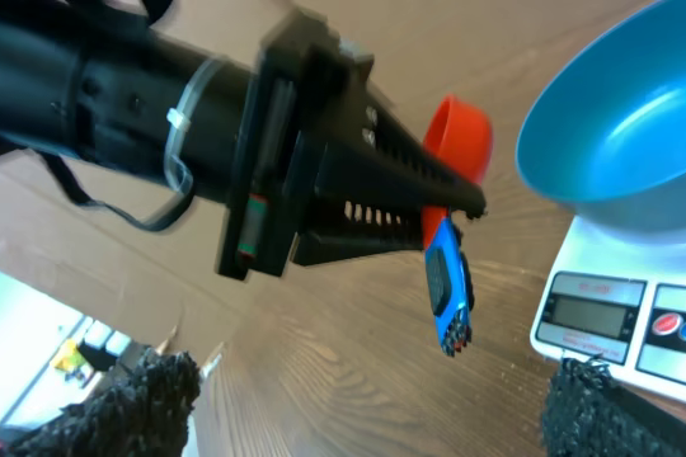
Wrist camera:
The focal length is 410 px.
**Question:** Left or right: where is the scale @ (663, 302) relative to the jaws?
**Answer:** Right.

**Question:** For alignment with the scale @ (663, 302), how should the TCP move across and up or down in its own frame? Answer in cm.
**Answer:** 17.0 cm right and 7.1 cm down.

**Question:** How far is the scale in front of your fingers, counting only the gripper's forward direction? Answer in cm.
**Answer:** 13.2 cm.

